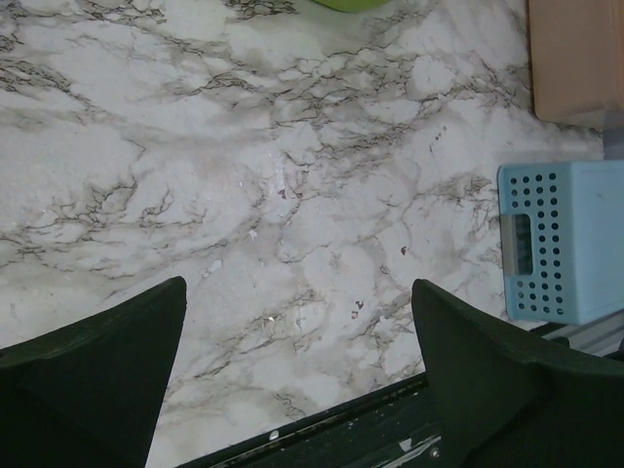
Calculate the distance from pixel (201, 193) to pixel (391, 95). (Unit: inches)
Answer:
9.1
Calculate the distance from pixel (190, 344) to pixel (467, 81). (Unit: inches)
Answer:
17.0
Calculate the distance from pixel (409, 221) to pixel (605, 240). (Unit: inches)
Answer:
10.0
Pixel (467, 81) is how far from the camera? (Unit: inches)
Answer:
18.3
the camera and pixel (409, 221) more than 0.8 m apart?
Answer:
no
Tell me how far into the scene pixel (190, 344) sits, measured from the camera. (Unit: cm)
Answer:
30.6
